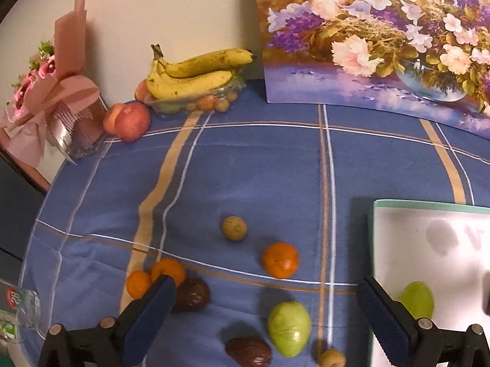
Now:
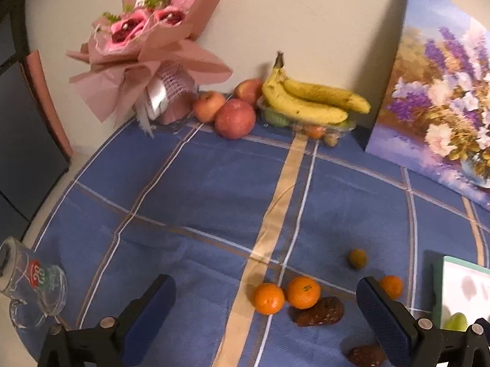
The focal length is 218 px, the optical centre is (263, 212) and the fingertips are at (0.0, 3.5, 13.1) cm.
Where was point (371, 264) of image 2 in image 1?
[258, 231]
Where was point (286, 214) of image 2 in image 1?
[163, 198]
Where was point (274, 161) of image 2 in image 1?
[162, 148]
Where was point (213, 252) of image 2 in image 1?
[109, 250]
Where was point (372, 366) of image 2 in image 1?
[258, 364]
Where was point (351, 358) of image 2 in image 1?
[229, 351]
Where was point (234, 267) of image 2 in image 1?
[122, 260]
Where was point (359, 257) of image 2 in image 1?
[237, 226]
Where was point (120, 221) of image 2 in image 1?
[61, 242]
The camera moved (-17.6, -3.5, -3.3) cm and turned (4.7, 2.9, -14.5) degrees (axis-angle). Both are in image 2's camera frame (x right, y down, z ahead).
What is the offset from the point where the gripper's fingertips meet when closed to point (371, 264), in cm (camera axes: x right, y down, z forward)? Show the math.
Match in image 1: (258, 231)
Lens distortion: too large to triangulate
Depth ≈ 27.1 cm
Right of the camera ≈ 15.0 cm
Down from the camera ≈ 7.3 cm
Offset = (right, down, depth) − fingertips = (15.0, 7.3, 27.1) − (0.0, 3.5, 13.1) = (15.0, 3.8, 14.0) cm
Would the fingertips close on that exact spot? no
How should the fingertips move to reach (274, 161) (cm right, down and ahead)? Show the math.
Match in image 1: (162, 148)
Lens distortion: too large to triangulate
Depth ≈ 36.3 cm
Right of the camera = (x − centre x) × depth / focal length = (274 − 263) × 36.3 / 218 = 1.8 cm
Down from the camera = (y − centre y) × depth / focal length = (161 − 212) × 36.3 / 218 = -8.5 cm
Offset = (right, down, depth) − fingertips = (1.8, -8.5, 36.3) − (0.0, 3.5, 13.1) = (1.8, -12.0, 23.2) cm
Would the fingertips close on that exact spot? no
